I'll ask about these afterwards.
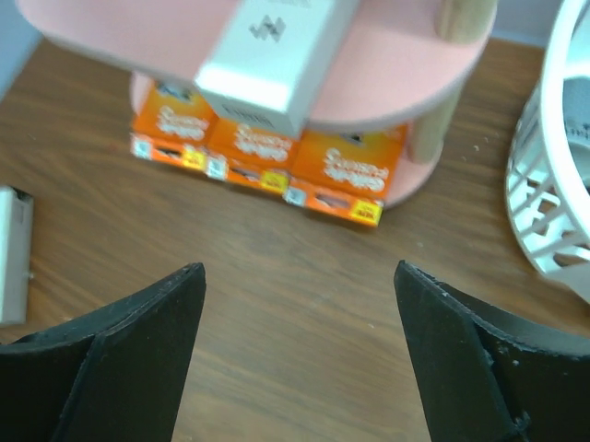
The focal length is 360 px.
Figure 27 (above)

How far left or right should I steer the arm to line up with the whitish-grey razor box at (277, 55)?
0.5 in to the left.
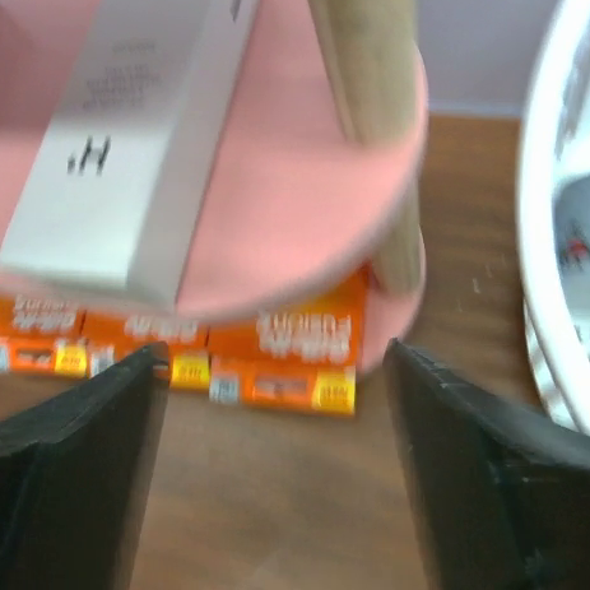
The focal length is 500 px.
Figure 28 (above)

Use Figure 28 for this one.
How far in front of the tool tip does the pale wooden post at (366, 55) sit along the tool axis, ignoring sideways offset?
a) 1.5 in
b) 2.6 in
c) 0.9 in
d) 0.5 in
b
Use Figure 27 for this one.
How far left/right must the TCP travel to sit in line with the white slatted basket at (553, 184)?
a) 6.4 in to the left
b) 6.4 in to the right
b
